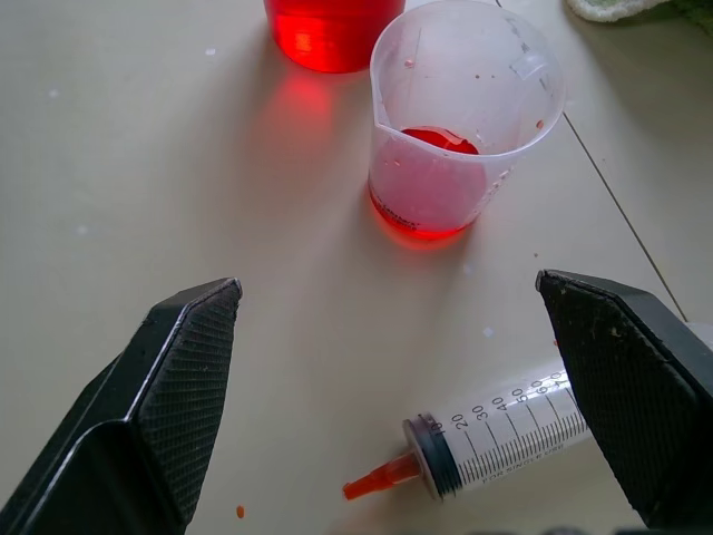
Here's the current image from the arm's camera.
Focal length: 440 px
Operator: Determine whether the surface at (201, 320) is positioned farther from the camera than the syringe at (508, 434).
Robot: Nope.
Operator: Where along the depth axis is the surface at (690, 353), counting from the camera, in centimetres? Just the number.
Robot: 6.3
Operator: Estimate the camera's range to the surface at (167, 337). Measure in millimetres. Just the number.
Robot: 69
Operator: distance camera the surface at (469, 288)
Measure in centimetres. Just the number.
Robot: 24.5
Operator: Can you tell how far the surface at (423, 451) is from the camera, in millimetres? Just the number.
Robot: 187
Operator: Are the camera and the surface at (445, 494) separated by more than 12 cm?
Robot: Yep.
